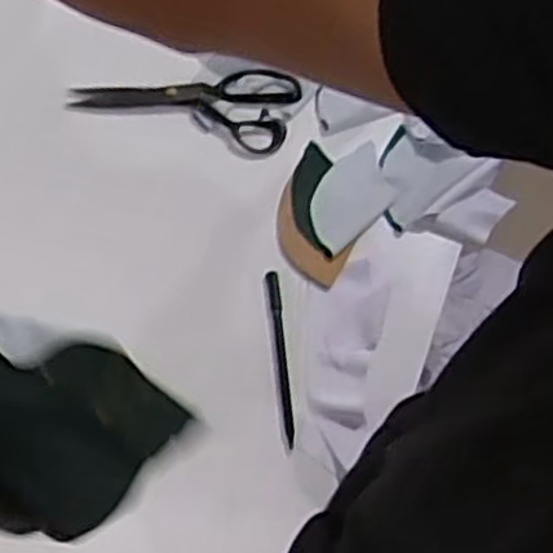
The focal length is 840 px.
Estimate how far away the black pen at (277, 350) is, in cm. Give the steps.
Opposite edges: (270, 271), (290, 450)
Actual size across the view ≈ 15.5 cm
Size in pixels = √((290 − 270)² + (450 − 271)²) = 180 px
Depth = focal length × actual size / size in pixels = 840 × 15.5 / 180 = 72.3 cm
